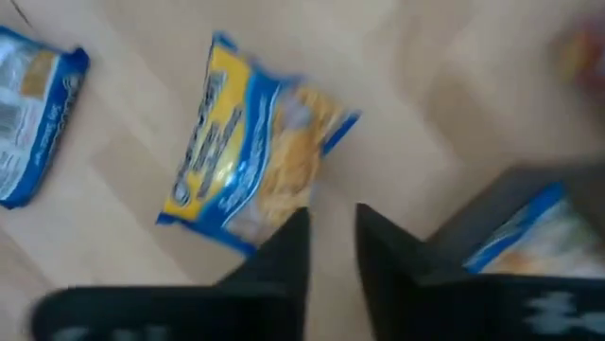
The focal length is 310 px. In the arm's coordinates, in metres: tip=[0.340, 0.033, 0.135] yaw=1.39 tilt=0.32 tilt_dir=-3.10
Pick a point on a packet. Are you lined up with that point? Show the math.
Packet: pixel (271, 123)
Spot straight below the gripper: (328, 185)
Gap right in the image ≈ -0.037 m
Gap up in the image ≈ 0.045 m
Image right, in the arm's axes = (cos(yaw), sin(yaw)) = (cos(1.39), sin(1.39)) = (0.180, 0.984)
Image up, in the arm's axes = (-sin(yaw), cos(yaw)) = (-0.984, 0.180)
Move = gap right · image right + gap up · image up = -0.037 · (0.180, 0.984) + 0.045 · (-0.984, 0.180) = (-0.051, -0.028) m
Goal = tip + move = (0.340, 0.033) + (-0.051, -0.028) = (0.289, 0.005) m
Length of the move = √((-0.051)² + (-0.028)²) = 0.058 m
Lined up (within 0.02 m)? 0.058 ≥ 0.02, so no
